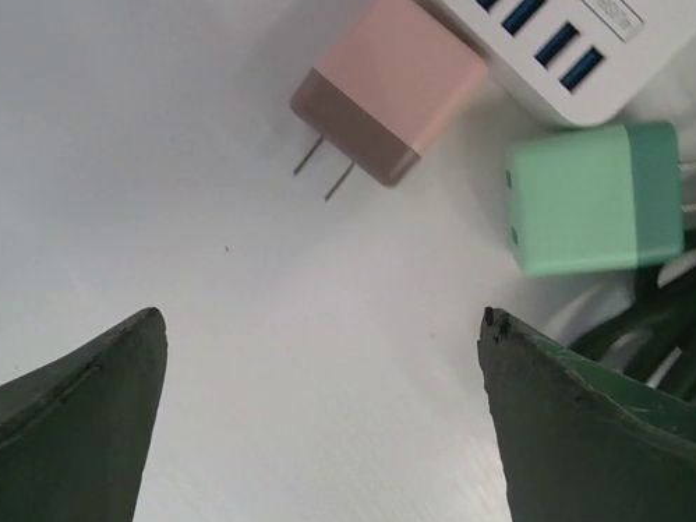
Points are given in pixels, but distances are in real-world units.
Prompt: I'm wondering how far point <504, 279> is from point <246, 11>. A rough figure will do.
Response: 12 cm

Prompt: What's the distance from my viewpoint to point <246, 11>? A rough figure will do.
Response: 19 cm

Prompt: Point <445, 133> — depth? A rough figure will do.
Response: 20 cm

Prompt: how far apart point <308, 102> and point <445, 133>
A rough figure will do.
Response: 5 cm

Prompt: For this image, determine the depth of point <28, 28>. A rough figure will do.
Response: 20 cm

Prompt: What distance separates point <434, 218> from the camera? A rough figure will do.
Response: 20 cm

